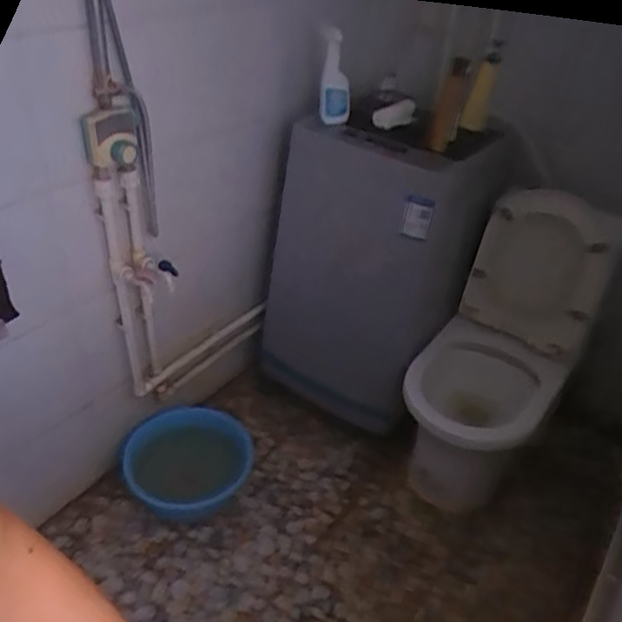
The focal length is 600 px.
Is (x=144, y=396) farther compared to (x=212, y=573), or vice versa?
(x=144, y=396)

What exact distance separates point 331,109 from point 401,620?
1.303 metres

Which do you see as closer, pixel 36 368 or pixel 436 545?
pixel 36 368

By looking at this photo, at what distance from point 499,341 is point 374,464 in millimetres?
538

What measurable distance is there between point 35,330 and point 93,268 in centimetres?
25.4

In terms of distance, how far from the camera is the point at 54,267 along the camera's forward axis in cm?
145.4

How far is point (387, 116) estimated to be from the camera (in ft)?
4.803

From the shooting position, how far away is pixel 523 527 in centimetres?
188.0

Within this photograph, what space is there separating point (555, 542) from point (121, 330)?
1428 millimetres

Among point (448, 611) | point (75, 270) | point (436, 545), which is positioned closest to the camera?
point (75, 270)

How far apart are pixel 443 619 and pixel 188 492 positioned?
74.7 centimetres

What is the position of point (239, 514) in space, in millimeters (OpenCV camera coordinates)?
(-217, 617, 1822)

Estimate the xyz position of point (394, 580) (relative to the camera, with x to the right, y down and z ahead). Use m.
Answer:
(0.228, 0.735, 1.640)

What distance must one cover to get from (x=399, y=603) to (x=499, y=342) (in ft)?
2.555

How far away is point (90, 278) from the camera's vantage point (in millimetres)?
1452

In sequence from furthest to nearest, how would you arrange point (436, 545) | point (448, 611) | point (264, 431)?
point (264, 431)
point (436, 545)
point (448, 611)

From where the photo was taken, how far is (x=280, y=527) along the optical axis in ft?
5.888

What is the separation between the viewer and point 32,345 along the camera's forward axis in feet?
5.055

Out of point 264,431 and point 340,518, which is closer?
point 340,518

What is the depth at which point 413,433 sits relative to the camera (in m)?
1.834

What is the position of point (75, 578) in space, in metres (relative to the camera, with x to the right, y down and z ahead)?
(-0.169, 0.191, 0.431)

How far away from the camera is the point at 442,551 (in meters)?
1.765

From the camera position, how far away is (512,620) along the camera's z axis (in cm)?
160.1
